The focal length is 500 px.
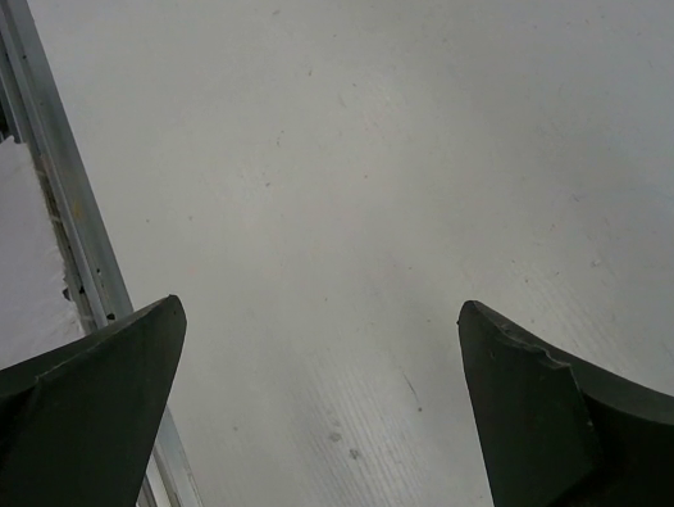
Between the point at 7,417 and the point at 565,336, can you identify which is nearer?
the point at 7,417

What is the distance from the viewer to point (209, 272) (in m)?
0.361

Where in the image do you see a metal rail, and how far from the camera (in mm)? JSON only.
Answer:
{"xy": [46, 172], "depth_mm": 437}

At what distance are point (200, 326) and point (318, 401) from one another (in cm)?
10.1

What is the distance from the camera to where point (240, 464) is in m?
0.320

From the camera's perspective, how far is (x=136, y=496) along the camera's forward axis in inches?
4.65

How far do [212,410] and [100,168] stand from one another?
223 mm

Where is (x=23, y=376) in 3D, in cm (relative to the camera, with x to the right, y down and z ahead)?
(-5.5, 2.1, 8.7)

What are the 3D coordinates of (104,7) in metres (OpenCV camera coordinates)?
(-0.215, -0.227, 0.461)

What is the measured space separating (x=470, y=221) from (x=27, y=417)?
275mm

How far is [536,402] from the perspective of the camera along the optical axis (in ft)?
0.307

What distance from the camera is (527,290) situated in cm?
29.3

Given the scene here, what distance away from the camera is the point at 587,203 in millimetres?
295

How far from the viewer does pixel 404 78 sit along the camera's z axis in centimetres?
35.1

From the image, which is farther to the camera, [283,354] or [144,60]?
[144,60]

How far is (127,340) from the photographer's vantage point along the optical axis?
111mm

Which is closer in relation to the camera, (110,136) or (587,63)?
(587,63)

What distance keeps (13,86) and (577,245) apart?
50.8 cm
